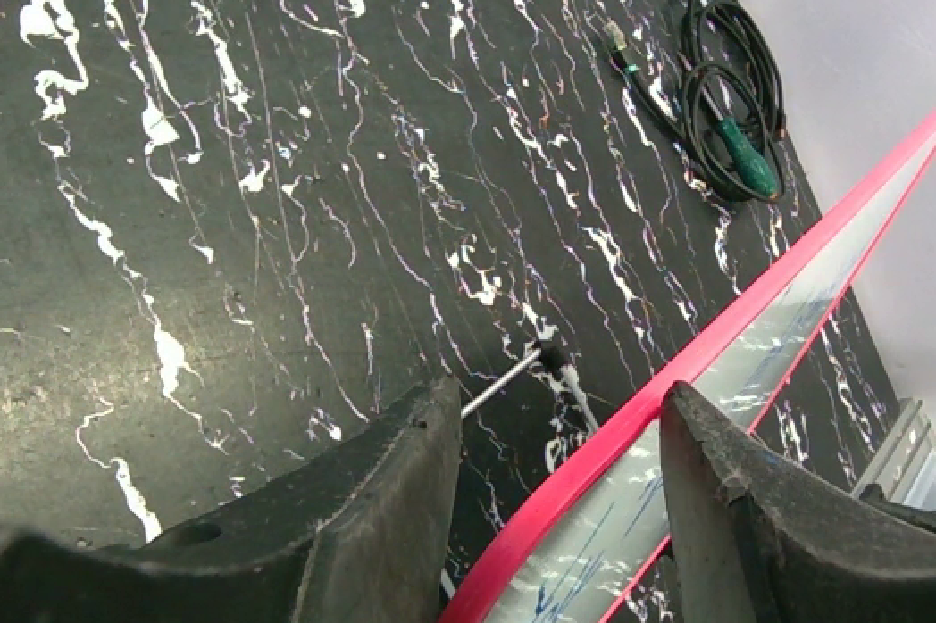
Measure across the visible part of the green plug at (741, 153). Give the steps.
Actual size ~ 9.0 cm
Edges: (717, 121), (774, 197)
Size in the image = sqrt((774 - 717)**2 + (197 - 121)**2) = 95 px
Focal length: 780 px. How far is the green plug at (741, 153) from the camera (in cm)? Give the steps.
Distance from the camera = focal length * actual size / size in the image = 780 * 9.0 / 95 = 73.9 cm
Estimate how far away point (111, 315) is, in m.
0.320
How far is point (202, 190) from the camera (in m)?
0.364
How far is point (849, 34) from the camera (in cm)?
84.0
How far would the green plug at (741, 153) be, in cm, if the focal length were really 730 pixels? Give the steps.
Distance from the camera = focal length * actual size / size in the image = 730 * 9.0 / 95 = 69.2 cm
